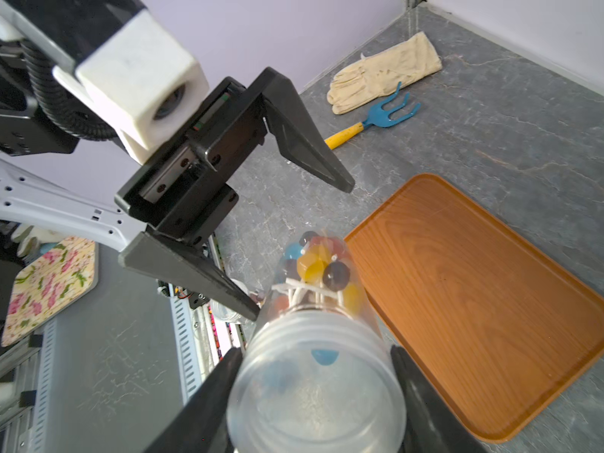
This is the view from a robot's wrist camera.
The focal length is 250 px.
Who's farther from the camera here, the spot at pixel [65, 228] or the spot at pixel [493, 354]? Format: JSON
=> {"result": "spot at pixel [65, 228]"}
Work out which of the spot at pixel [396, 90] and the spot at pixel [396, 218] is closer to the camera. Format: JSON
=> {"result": "spot at pixel [396, 218]"}
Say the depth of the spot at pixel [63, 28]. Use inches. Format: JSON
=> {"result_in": 2.9}
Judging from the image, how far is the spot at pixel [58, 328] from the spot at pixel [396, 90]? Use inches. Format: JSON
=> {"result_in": 37.5}
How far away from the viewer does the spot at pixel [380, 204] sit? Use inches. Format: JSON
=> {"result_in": 17.9}
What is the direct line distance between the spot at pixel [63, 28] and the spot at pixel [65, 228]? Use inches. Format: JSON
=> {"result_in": 16.0}
